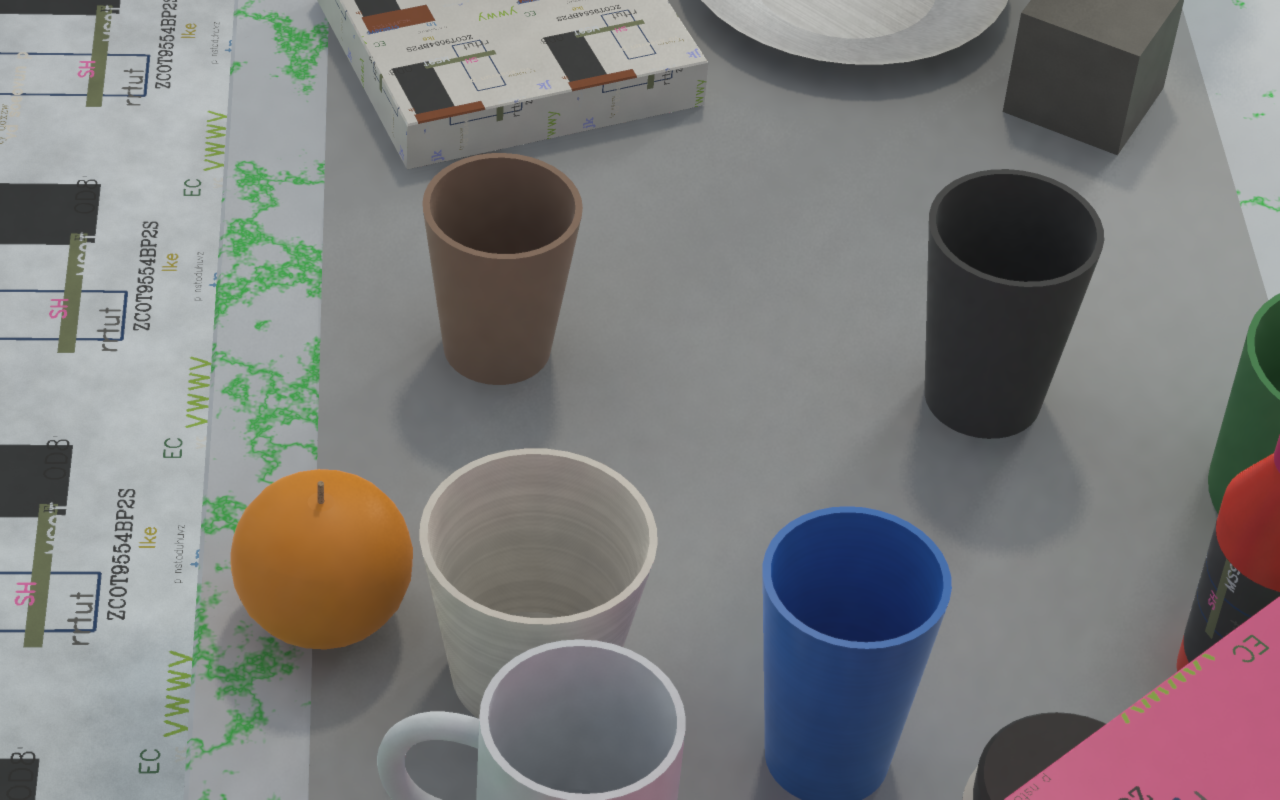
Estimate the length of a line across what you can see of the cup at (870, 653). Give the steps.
Actual span: about 6.0 cm
Edges: (764, 653), (930, 653)
Span in pixels = 930 - 764 = 166 px
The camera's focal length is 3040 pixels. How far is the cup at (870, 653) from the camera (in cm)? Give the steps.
Distance = focal length * actual span / span in pixels = 3040 * 6.0 / 166 = 109.9 cm
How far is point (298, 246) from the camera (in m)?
1.351
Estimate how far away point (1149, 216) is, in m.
1.400
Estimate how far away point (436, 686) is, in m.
1.177
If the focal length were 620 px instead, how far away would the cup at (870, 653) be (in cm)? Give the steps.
Distance = focal length * actual span / span in pixels = 620 * 6.0 / 166 = 22.4 cm
